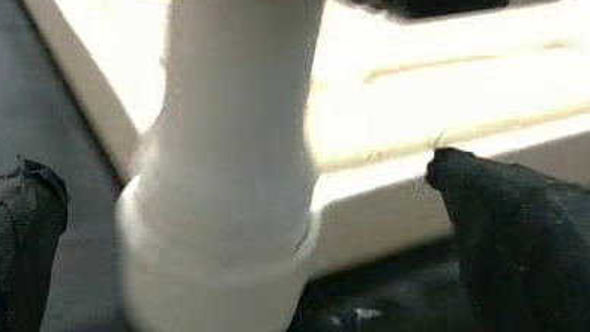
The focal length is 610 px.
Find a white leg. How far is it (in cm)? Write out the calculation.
Location: (215, 224)
Opposite edges: (137, 165), (316, 173)
Size in the image = √((316 − 137)² + (173 − 165)²) = 179 px
Physical size ≈ 4.8 cm
Depth = focal length × physical size / size in the image = 610 × 4.8 / 179 = 16.4 cm
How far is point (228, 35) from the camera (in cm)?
12.5
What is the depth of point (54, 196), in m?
0.10
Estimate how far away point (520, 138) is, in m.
0.20
